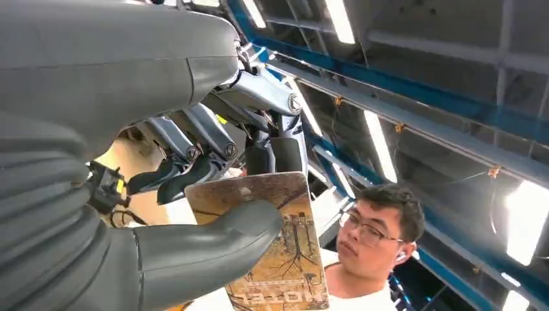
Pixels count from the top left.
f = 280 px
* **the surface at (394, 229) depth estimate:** 61.5 centimeters
